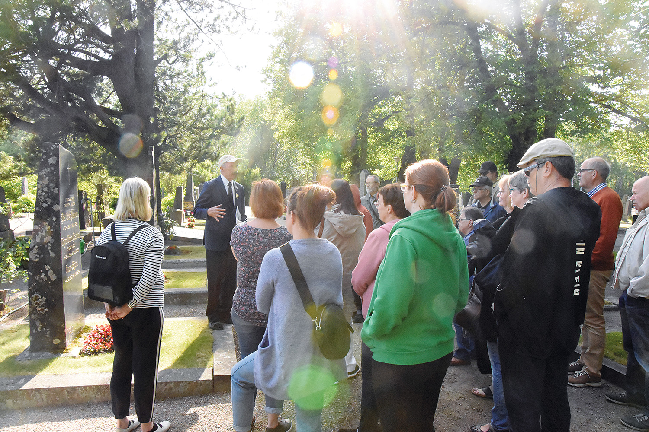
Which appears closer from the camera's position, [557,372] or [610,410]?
[557,372]

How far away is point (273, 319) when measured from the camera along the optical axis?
7.55 feet

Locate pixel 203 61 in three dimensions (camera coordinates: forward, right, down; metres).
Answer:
(14.81, -4.50, -5.74)

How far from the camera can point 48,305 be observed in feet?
14.6

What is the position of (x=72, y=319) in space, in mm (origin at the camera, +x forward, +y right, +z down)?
(4734, -2997, 1227)

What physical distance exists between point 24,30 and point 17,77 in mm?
1130

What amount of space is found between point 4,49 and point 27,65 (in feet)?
3.30

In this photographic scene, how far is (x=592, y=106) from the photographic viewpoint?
35.9 feet

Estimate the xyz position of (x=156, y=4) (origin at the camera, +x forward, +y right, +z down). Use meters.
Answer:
(10.48, -4.41, -5.58)

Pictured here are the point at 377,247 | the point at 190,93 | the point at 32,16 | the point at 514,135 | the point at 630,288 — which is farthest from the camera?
the point at 190,93

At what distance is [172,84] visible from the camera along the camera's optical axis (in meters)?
15.3

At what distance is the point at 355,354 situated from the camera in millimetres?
4828

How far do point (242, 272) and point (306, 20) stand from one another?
73.2ft

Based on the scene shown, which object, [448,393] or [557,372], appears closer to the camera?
[557,372]

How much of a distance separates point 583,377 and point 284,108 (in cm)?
2513

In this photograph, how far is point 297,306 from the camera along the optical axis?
2.24 m

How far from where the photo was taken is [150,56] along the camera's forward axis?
1205cm

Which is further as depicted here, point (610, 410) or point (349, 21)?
point (349, 21)

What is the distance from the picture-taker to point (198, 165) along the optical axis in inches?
646

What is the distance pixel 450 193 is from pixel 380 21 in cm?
1378

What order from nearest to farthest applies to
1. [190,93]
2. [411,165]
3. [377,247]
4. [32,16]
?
[411,165]
[377,247]
[32,16]
[190,93]

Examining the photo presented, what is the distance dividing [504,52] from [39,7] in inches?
497

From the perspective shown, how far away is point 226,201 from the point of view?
17.2 ft
